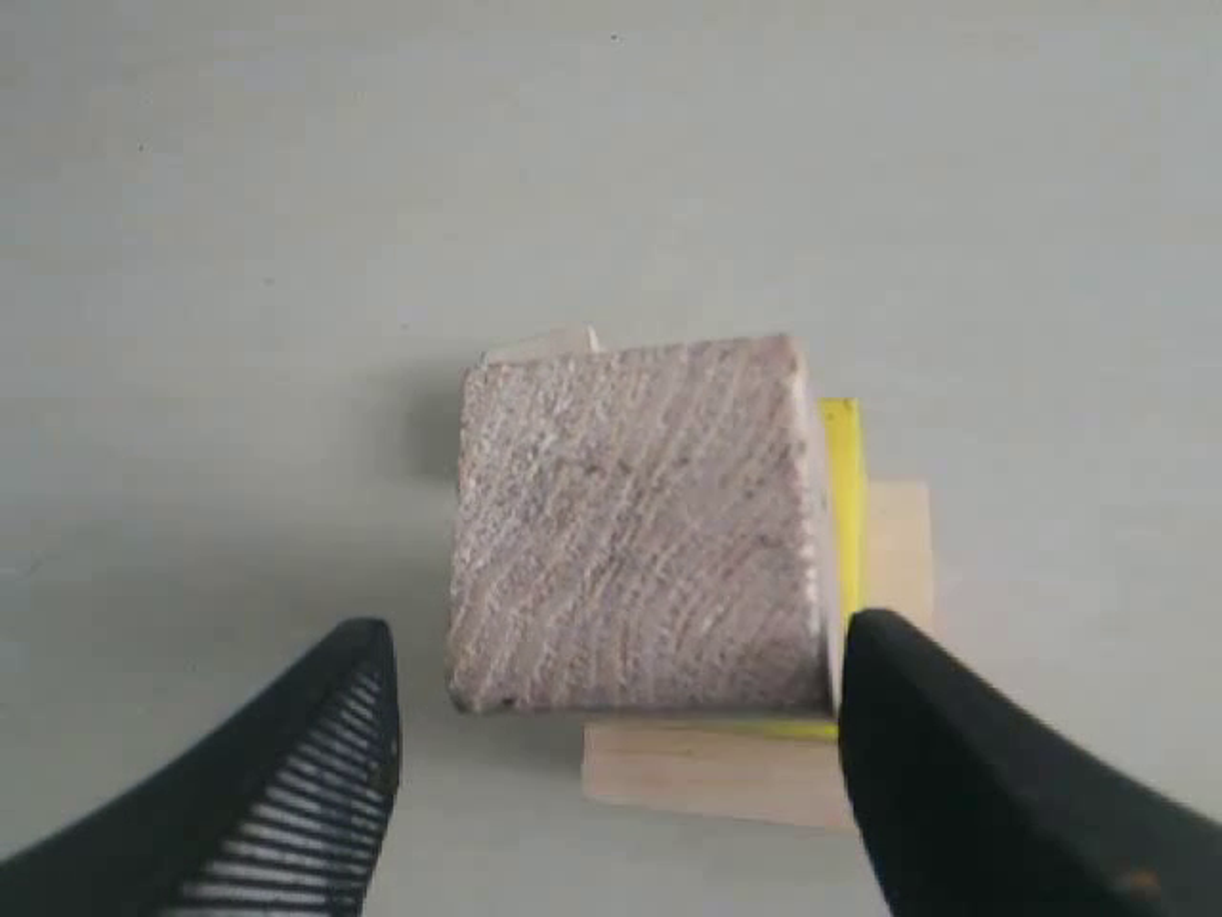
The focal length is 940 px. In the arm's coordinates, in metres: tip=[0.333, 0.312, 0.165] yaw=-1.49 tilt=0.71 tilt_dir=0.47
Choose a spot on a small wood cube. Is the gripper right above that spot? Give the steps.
Small wood cube: at (646, 564)
Going straight down, the gripper lands at: (628, 688)
Gap right in the picture: about 0.002 m
Gap up in the picture: about 0.016 m
Picture right, in the arm's axes = (cos(yaw), sin(yaw)) = (cos(-1.49), sin(-1.49)) = (0.081, -0.997)
Picture up, in the arm's axes = (-sin(yaw), cos(yaw)) = (0.997, 0.081)
Move = gap right * picture right + gap up * picture up = 0.002 * (0.081, -0.997) + 0.016 * (0.997, 0.081) = (0.016, -0.001) m
Goal = tip + move = (0.333, 0.312) + (0.016, -0.001) = (0.349, 0.311) m
Length of the move = sqrt(0.016^2 + (-0.001)^2) = 0.016 m
Lined up (within 0.02 m)? 0.016 < 0.02, so yes
